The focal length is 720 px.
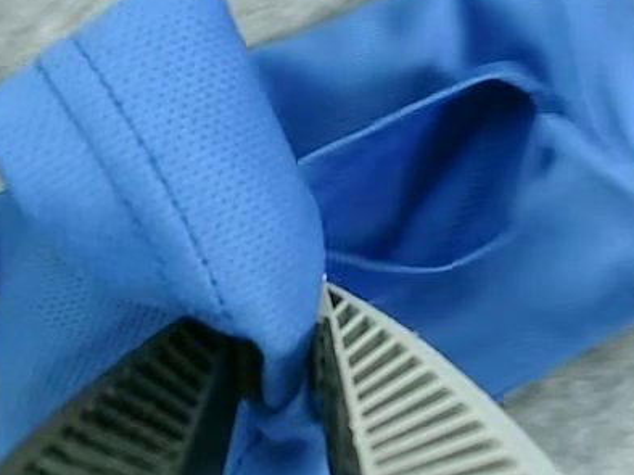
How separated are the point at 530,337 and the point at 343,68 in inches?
3.40

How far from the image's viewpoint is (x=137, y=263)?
0.369 ft

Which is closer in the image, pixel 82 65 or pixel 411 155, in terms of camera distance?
pixel 82 65

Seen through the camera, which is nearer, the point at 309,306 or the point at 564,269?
the point at 309,306

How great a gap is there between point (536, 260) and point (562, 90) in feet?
0.147

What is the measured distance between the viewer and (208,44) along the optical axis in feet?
0.354

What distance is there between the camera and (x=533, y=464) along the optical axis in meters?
0.087

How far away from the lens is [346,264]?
7.37 inches

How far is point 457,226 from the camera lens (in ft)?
0.623

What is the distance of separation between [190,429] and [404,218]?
0.106 meters

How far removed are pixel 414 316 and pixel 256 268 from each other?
88 mm

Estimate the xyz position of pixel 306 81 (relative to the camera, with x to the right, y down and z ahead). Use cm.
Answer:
(-0.3, -4.2, 19.5)

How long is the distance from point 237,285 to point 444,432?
0.038 meters

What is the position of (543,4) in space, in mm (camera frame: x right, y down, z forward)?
(59, -61, 188)

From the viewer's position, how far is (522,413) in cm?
22.7

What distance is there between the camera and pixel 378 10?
19.6cm

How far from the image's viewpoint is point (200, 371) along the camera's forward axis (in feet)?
0.357

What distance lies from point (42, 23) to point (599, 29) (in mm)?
154

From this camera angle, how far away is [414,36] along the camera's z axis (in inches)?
7.53

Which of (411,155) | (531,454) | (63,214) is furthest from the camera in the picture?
(411,155)

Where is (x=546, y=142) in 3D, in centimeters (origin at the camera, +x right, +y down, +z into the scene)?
(5.8, -2.4, 18.6)

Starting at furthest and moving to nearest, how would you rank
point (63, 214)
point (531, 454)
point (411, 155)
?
point (411, 155) → point (63, 214) → point (531, 454)

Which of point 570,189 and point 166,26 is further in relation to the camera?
point 570,189
